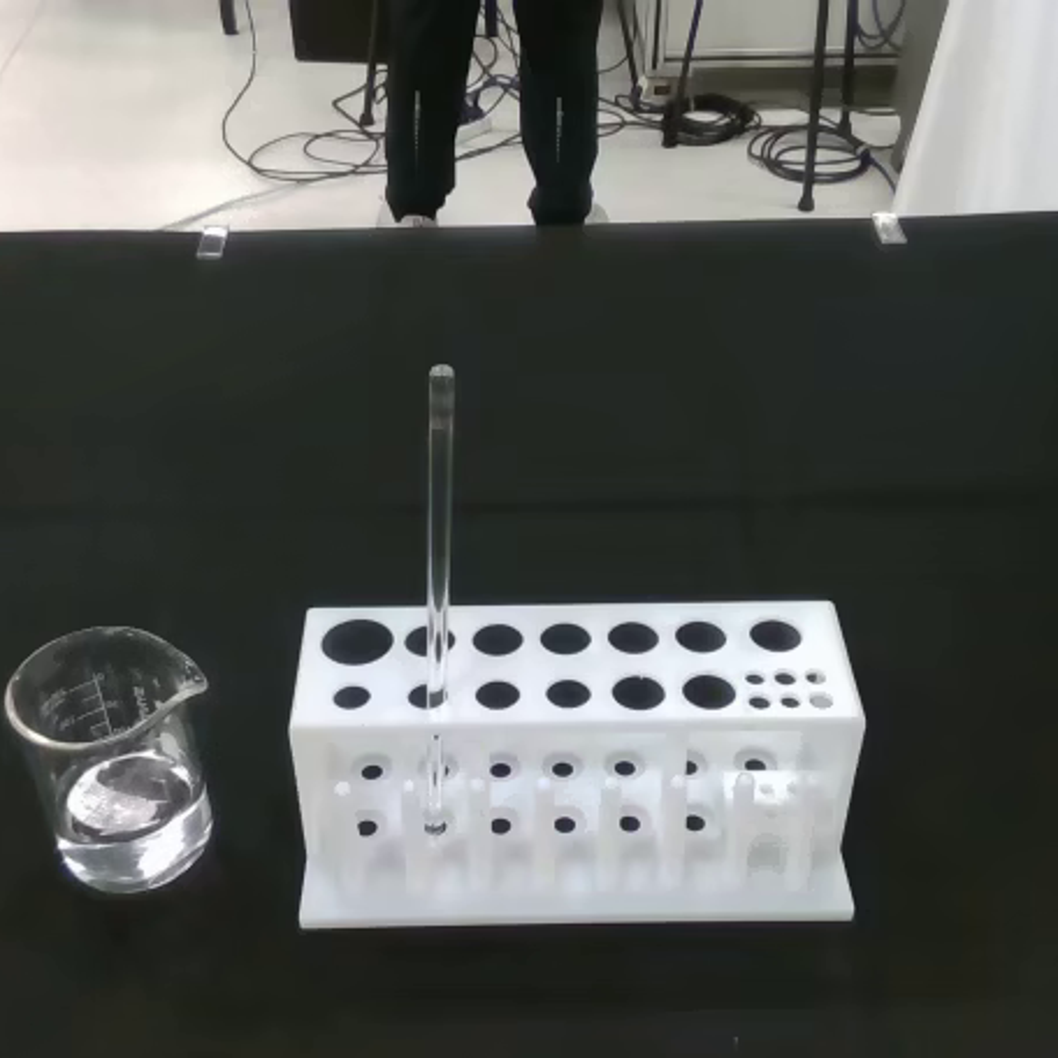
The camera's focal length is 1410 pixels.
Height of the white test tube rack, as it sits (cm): 9.0
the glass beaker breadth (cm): 6.1
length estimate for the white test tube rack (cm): 22.7
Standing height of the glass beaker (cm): 10.1
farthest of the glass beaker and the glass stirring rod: glass beaker
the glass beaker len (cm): 11.2
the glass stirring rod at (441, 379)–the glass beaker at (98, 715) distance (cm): 25.1
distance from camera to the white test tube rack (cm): 57.1
